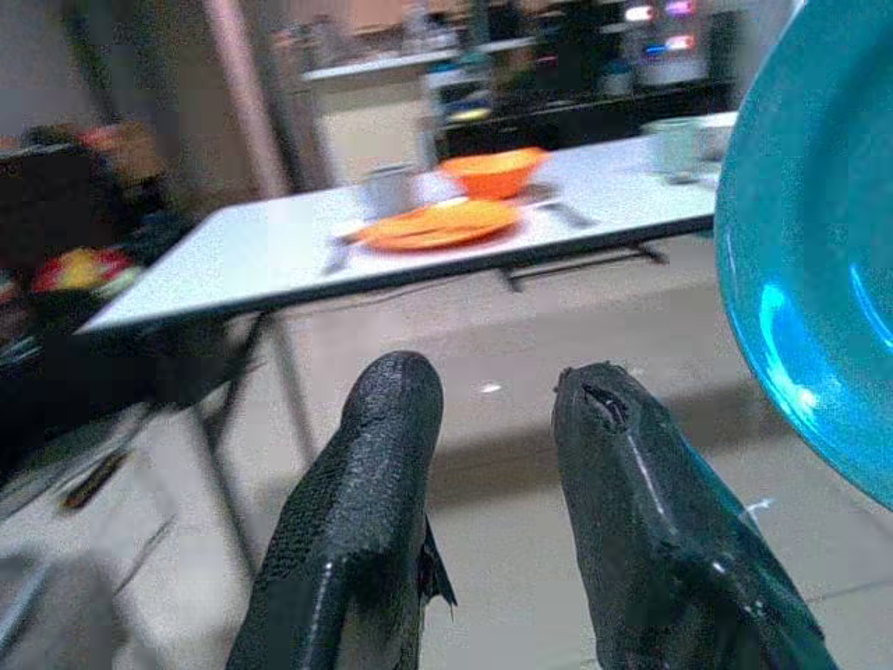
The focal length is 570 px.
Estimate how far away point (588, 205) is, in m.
0.803
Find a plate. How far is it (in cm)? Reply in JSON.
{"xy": [456, 222], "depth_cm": 77.9}
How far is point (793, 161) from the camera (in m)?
0.181
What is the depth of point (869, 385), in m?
0.164
